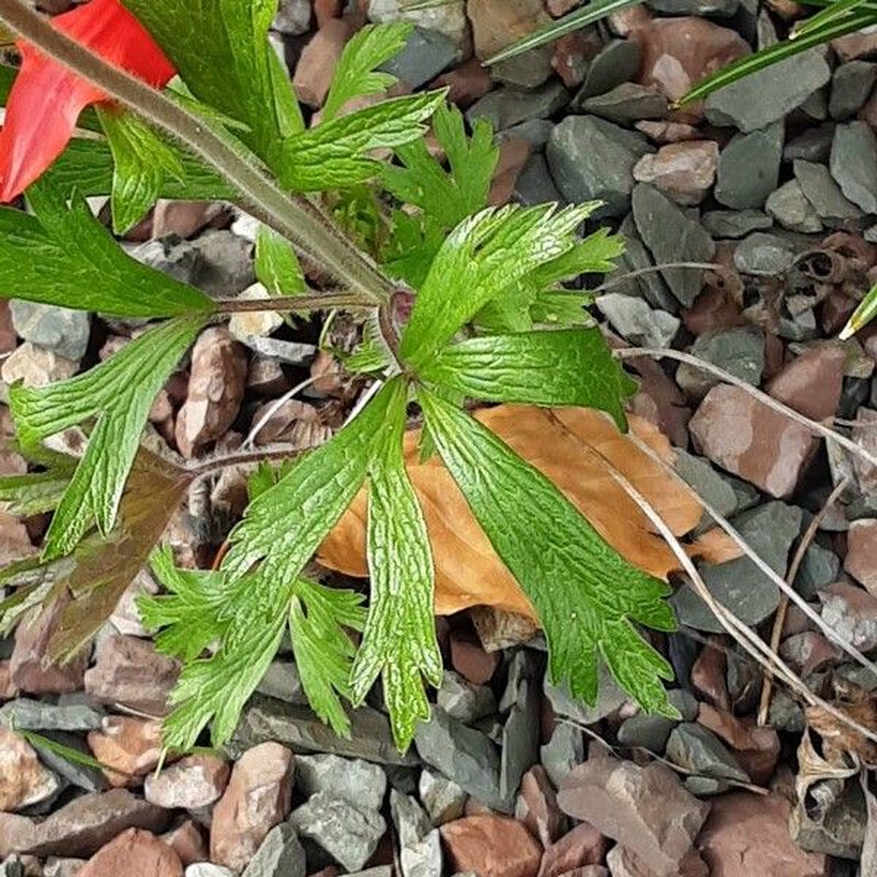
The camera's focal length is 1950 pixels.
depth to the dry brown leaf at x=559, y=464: 0.426 m
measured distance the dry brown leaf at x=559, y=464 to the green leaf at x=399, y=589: 0.077 m
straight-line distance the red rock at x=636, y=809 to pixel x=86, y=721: 0.126 m
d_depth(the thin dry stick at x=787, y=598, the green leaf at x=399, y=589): 0.059 m
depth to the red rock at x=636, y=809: 0.402 m
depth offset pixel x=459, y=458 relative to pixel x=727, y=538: -0.059 m
